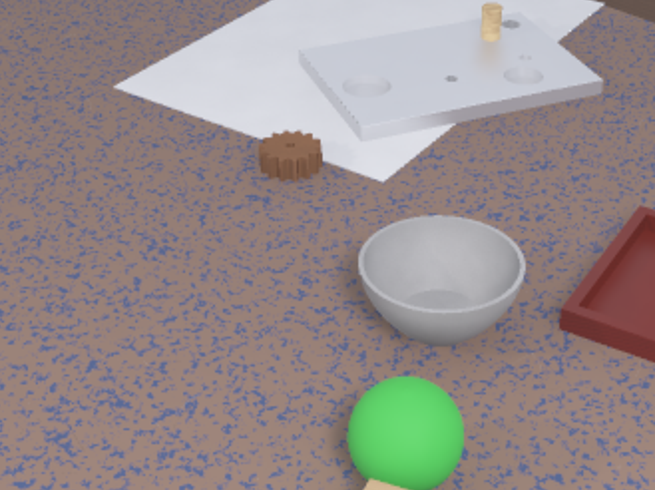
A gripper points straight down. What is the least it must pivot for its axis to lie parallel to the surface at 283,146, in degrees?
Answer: 90
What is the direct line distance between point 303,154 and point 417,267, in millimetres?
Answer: 151
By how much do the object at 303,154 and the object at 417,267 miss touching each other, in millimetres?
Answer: 133
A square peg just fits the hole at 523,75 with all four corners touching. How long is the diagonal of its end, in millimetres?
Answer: 31
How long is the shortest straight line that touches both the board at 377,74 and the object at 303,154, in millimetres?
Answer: 38
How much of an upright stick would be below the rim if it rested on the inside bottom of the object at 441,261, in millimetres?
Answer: 38
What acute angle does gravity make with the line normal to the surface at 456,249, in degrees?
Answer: 63
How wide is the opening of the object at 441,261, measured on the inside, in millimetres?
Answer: 89
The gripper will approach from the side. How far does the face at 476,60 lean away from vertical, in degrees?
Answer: 90
